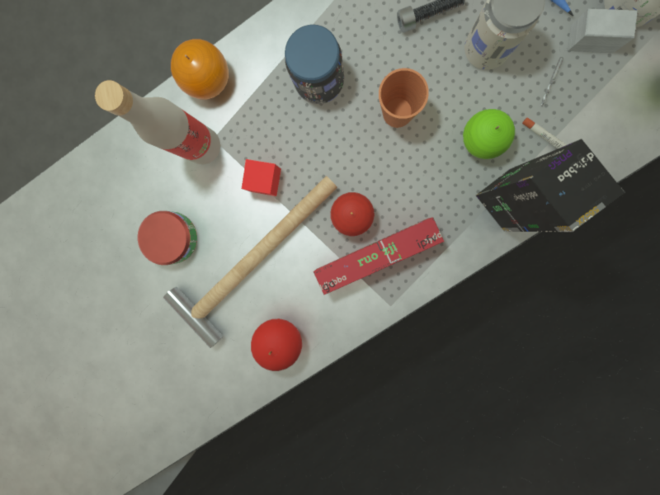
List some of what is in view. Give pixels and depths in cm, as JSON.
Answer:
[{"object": "box", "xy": [551, 191], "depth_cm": 39.7}, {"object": "can", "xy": [167, 238], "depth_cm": 59.9}, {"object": "block", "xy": [602, 30], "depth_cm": 52.3}, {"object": "hammer", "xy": [244, 266], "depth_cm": 60.0}]

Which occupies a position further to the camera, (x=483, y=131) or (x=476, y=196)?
(x=476, y=196)

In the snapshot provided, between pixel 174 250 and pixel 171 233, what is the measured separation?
0.026 m

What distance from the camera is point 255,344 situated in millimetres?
566

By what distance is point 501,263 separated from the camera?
1.290 m

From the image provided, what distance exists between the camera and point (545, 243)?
119.6cm

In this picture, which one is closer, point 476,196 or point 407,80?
point 407,80

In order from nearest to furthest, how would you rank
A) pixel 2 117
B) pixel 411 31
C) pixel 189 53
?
pixel 189 53 < pixel 411 31 < pixel 2 117

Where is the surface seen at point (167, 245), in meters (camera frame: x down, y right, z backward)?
(-0.003, -0.251, -0.600)

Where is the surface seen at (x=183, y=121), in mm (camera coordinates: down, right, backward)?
(-159, -185, -493)

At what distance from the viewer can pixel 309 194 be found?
23.25 inches

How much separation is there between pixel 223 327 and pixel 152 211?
223mm

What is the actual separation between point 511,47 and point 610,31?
140 mm

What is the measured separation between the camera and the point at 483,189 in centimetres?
58.5

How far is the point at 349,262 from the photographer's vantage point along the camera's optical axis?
1.858 ft

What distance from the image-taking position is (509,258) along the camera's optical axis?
1.284m

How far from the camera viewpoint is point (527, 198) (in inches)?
17.22

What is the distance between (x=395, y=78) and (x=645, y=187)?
39.38 inches
